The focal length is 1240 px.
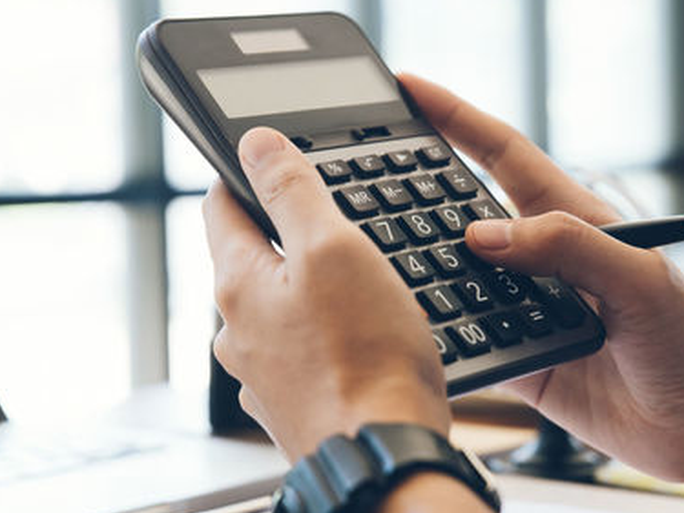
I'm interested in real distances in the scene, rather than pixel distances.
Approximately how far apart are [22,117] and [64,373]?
1.75ft

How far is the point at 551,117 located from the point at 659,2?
2.60 ft

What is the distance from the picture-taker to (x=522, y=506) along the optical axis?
2.47ft

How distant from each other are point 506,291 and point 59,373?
205cm

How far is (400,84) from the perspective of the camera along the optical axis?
2.48ft

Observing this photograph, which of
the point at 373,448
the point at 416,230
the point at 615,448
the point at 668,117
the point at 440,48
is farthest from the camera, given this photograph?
the point at 668,117

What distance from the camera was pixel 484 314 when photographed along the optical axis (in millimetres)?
610

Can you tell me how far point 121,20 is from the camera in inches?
101

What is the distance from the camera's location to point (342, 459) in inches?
18.9

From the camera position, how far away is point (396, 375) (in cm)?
50

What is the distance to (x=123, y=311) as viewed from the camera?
2.68m

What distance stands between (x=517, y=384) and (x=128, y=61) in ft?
6.43

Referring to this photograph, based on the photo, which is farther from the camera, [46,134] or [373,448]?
[46,134]

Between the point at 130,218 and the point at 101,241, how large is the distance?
0.08 meters

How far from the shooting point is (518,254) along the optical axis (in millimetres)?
616

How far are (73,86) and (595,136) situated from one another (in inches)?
77.0

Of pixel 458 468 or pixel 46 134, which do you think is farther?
pixel 46 134

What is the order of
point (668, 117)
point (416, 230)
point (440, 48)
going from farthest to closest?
1. point (668, 117)
2. point (440, 48)
3. point (416, 230)

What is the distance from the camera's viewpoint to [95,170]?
101 inches

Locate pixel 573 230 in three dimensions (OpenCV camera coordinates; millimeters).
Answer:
(113, -12, 604)

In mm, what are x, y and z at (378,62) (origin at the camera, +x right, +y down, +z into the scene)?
(22, -118, 754)

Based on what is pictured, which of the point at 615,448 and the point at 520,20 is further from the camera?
the point at 520,20

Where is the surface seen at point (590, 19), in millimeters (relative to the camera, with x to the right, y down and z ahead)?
(781, -747, 3912)
